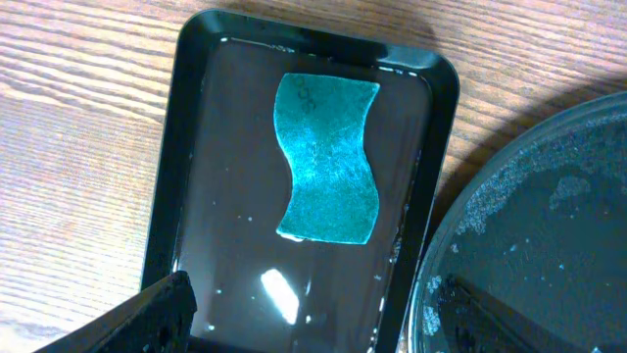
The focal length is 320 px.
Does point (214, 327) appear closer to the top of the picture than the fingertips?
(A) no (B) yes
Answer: A
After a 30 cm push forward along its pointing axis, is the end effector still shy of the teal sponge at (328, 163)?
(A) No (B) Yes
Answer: A
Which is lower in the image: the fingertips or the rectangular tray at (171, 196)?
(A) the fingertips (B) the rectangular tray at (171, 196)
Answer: A
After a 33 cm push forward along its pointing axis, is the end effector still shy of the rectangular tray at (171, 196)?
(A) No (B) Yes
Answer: A
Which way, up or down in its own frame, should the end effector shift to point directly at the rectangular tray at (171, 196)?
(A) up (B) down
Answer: B
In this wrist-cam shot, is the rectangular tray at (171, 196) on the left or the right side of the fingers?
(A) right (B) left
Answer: B
